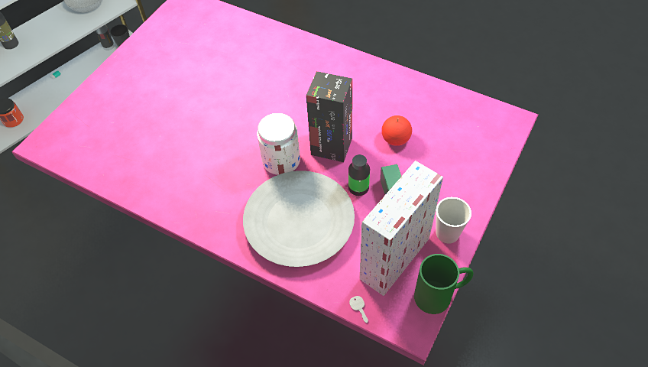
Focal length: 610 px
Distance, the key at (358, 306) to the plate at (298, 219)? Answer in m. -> 0.23 metres.
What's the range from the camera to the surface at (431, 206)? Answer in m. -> 1.13 metres.
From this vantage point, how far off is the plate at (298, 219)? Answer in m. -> 1.30 metres.
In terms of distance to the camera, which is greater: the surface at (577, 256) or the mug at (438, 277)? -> The surface at (577, 256).
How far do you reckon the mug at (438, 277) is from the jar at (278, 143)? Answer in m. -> 0.42 metres.
